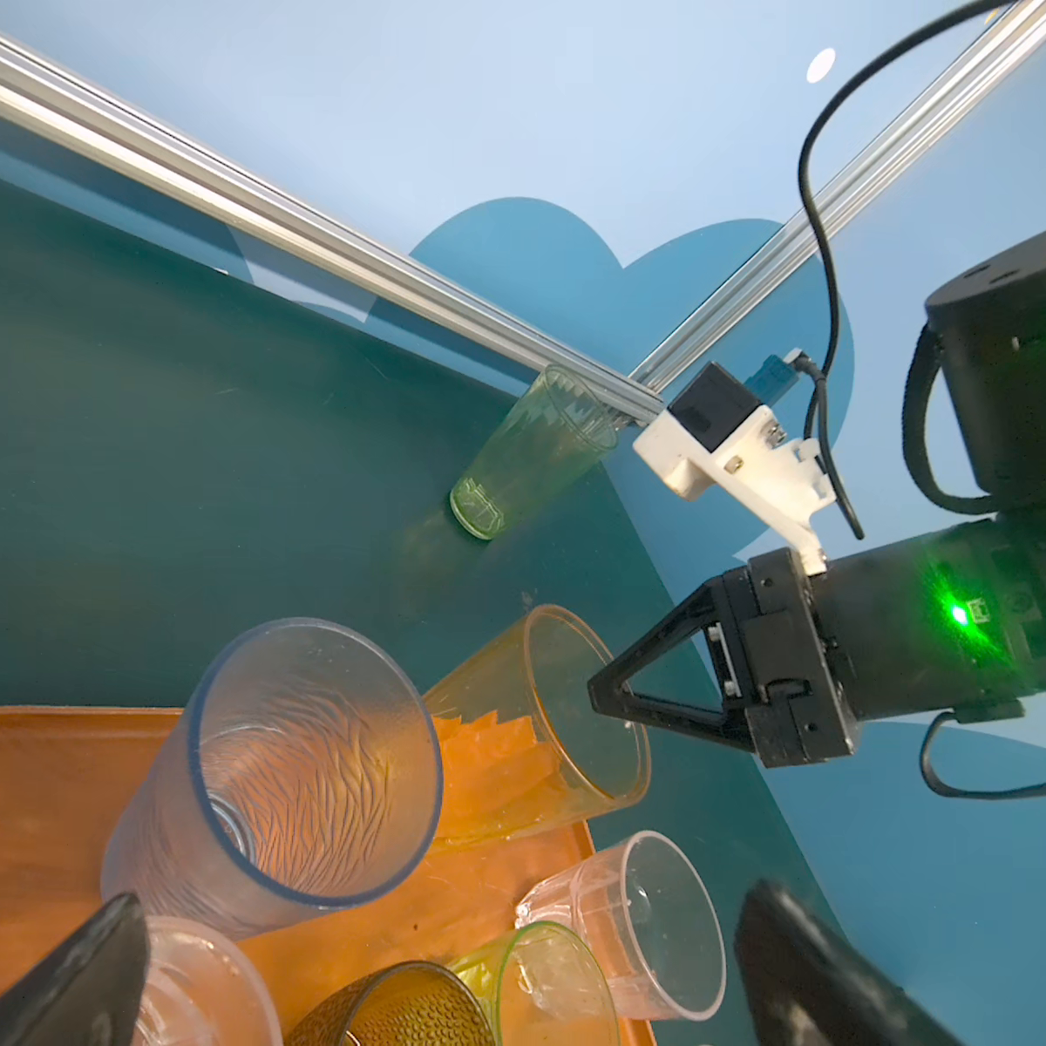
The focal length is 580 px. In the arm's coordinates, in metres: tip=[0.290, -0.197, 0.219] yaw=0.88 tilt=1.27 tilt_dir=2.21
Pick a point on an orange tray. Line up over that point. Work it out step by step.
Orange tray: pixel (10, 793)
Going straight down, the gripper lands at: (103, 1043)
Gap right in the picture: about -0.061 m
Gap up in the picture: about 0.071 m
Picture right, in the arm's axes = (cos(yaw), sin(yaw)) = (cos(0.88), sin(0.88)) = (0.637, 0.771)
Picture up, in the arm's axes = (-sin(yaw), cos(yaw)) = (-0.771, 0.637)
Move = gap right * picture right + gap up * picture up = -0.061 * (0.637, 0.771) + 0.071 * (-0.771, 0.637) = (-0.094, -0.002) m
Goal = tip + move = (0.290, -0.197) + (-0.094, -0.002) = (0.196, -0.199) m
Distance to move = sqrt((-0.094)^2 + (-0.002)^2) = 0.094 m
Lined up already (within 0.02 m)? 0.094 >= 0.02, so no
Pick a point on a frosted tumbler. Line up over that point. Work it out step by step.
Frosted tumbler: pixel (276, 822)
Going straight down, the gripper lands at: (103, 1043)
Gap right in the picture: about 0.037 m
Gap up in the picture: about 0.072 m
Picture right, in the arm's axes = (cos(yaw), sin(yaw)) = (cos(0.88), sin(0.88)) = (0.637, 0.771)
Picture up, in the arm's axes = (-sin(yaw), cos(yaw)) = (-0.771, 0.637)
Move = gap right * picture right + gap up * picture up = 0.037 * (0.637, 0.771) + 0.072 * (-0.771, 0.637) = (-0.032, 0.074) m
Goal = tip + move = (0.290, -0.197) + (-0.032, 0.074) = (0.258, -0.123) m
Distance to move = sqrt((-0.032)^2 + 0.074^2) = 0.081 m
Lined up already (within 0.02 m)? 0.081 >= 0.02, so no
